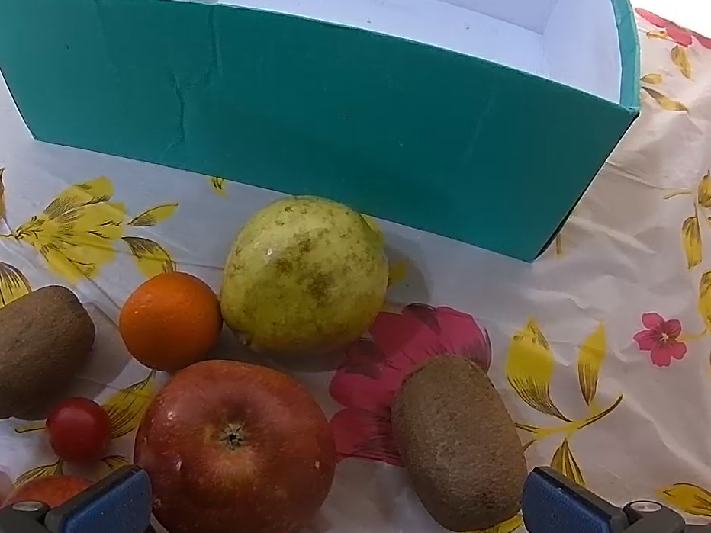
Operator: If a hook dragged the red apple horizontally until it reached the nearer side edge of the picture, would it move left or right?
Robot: left
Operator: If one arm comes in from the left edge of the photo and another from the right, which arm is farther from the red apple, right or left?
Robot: right
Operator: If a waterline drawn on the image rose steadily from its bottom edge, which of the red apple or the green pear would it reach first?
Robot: the red apple
